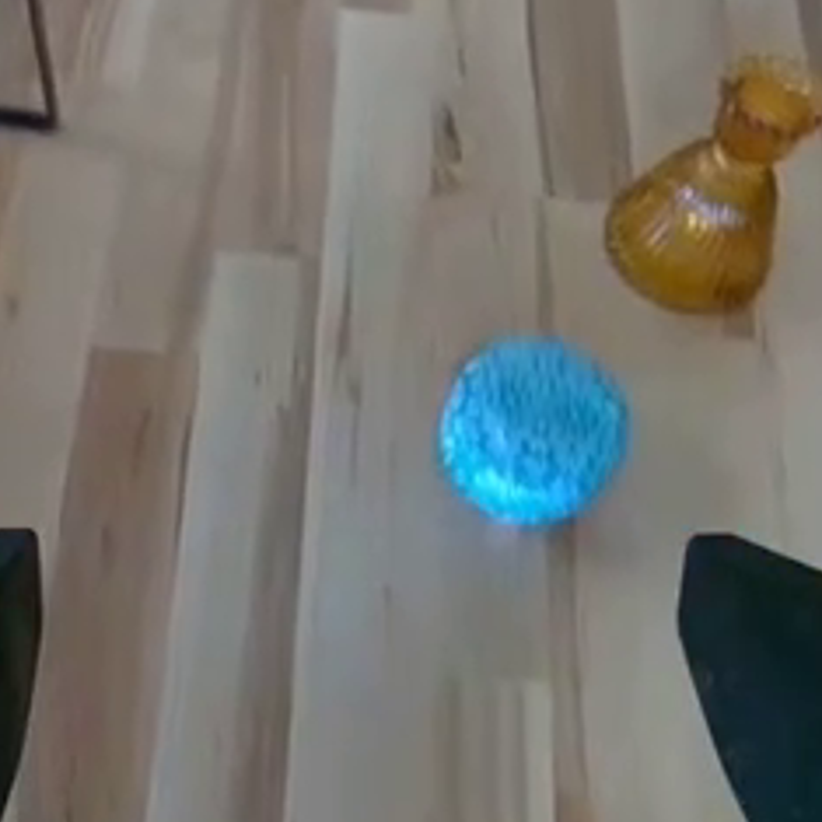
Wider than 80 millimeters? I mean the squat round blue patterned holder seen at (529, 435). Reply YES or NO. NO
